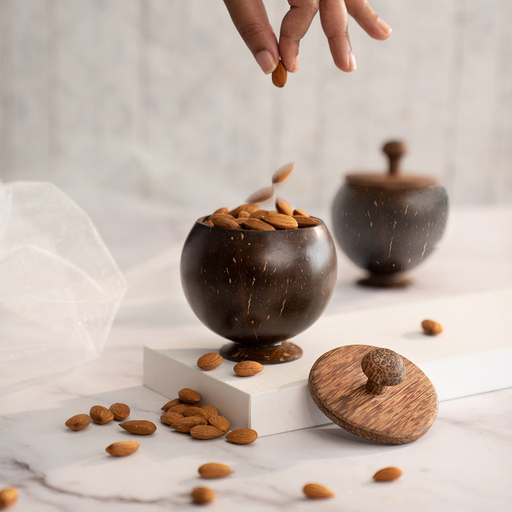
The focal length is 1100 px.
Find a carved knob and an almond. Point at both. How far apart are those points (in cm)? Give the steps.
Carved knob: at (382, 369), depth ≈ 69.0 cm
Almond: at (214, 470), depth ≈ 64.5 cm
Difference across the image ≈ 11.7 cm
Depth difference = 69.0 − 64.5 = 4.5 cm
Total distance = √(difference across the image² + depth difference²) = √(11.7² + 4.5²) = 12.5 cm
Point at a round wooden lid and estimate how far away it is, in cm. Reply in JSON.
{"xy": [373, 393], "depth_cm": 70.2}
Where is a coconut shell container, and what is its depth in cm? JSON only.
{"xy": [258, 280], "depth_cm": 71.8}
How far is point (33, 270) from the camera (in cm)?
80.5
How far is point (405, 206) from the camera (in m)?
1.004
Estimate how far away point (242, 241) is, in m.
0.719
